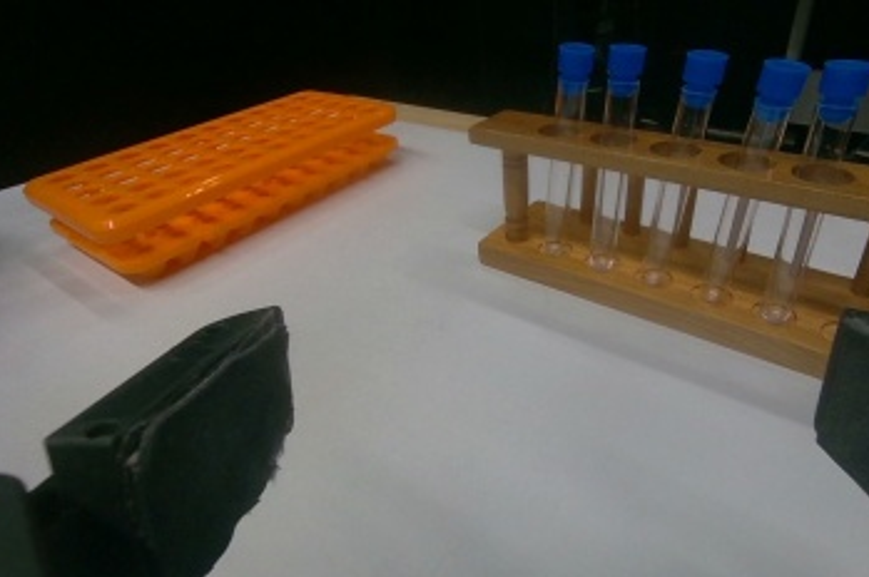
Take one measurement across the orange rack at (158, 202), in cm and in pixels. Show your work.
True size ≈ 24.0 cm
Edge pixels: (66, 237), (383, 134)
Apparent size = √((383 − 66)² + (237 − 134)²) = 333 px
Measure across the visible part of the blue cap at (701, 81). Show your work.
True size ≈ 2.2 cm
Edge pixels: (696, 106), (708, 51)
Apparent size = √((708 − 696)² + (106 − 51)²) = 56 px
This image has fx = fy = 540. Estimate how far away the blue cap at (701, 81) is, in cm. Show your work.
Depth = focal length × true size ÷ apparent size = 540 × 2.2 ÷ 56 = 21.2 cm
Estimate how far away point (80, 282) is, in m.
0.35
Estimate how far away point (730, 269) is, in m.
0.26
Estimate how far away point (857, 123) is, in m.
1.44
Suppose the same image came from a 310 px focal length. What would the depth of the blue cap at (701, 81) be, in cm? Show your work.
Depth = focal length × true size ÷ apparent size = 310 × 2.2 ÷ 56 = 12.2 cm
